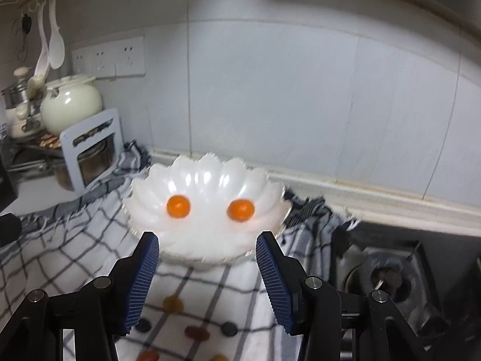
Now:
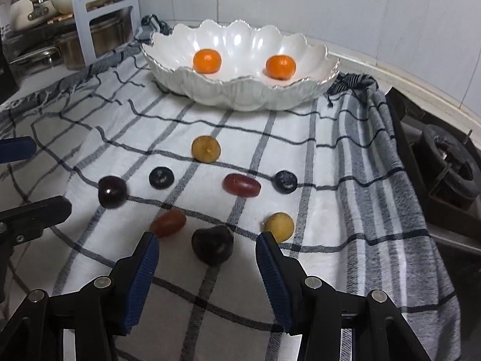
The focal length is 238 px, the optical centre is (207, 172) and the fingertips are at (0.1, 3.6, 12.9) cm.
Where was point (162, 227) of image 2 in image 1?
out of view
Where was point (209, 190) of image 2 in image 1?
[175, 335]
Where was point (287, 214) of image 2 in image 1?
[225, 356]
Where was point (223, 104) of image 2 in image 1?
[189, 260]
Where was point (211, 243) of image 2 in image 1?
out of view
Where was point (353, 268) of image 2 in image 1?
out of view
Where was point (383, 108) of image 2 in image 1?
[326, 251]
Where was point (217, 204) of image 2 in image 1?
[180, 345]
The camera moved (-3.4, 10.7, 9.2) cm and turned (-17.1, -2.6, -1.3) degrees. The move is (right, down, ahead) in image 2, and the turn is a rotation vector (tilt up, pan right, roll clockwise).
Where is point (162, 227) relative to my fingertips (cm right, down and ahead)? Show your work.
Same point in image 1: out of view, so can't triangulate
Estimated depth ≈ 17.0 cm
Right of the camera ≈ -3.3 cm
Down from the camera ≈ 4.1 cm
From the fingertips = (right, down, depth) - fingertips = (-3.3, 4.1, 17.0) - (0.1, 3.6, 12.9) = (-3.4, 0.5, 4.1) cm
If I closed now, would that point be between the fingertips? no
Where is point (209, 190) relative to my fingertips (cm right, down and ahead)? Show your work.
Same point in image 1: (175, 335)
Lens distortion: too large to triangulate
Estimated depth ≈ 20.7 cm
Right of the camera = (x - centre x) · depth / focal length = (209 - 207) · 20.7 / 238 = 0.2 cm
Down from the camera = (y - centre y) · depth / focal length = (190 - 172) · 20.7 / 238 = 1.6 cm
From the fingertips = (right, down, depth) - fingertips = (0.2, 1.6, 20.7) - (0.1, 3.6, 12.9) = (0.1, -2.0, 7.8) cm
If I closed now, would that point be between the fingertips? no
